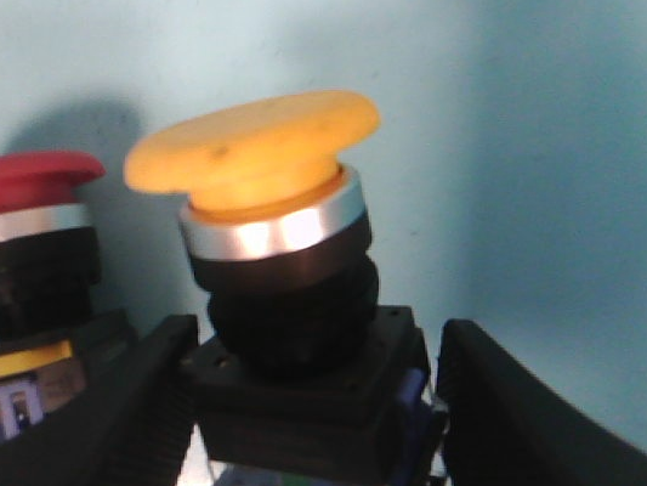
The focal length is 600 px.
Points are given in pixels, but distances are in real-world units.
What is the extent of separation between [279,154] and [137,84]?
9.3 centimetres

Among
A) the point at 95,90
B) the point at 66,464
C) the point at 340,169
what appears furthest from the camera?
the point at 95,90

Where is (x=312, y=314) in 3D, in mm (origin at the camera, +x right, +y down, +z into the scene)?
(-2, 10, 87)

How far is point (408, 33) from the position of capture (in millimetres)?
159

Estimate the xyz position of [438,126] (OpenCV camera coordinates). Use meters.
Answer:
(0.031, -0.031, 0.159)

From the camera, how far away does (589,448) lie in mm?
74

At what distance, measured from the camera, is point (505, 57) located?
0.523 ft

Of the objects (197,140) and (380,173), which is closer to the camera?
(197,140)

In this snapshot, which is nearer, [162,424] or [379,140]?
[162,424]

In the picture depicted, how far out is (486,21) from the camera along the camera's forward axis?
15.9 cm

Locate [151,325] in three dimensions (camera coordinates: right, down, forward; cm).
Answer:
(-4.6, 2.2, 16.0)

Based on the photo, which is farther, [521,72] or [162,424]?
[521,72]

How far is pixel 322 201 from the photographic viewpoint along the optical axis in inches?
3.29

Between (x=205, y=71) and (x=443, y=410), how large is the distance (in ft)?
0.343

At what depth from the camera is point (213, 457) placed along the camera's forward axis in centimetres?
9.8

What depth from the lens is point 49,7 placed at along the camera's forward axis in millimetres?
156

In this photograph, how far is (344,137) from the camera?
8.6 centimetres

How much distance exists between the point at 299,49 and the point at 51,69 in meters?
0.066

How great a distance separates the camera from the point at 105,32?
15.7cm

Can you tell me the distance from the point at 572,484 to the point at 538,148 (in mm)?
111

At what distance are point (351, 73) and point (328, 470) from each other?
0.345 ft

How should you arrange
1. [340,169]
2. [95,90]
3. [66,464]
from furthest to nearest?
[95,90] → [340,169] → [66,464]

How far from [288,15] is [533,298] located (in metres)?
0.100
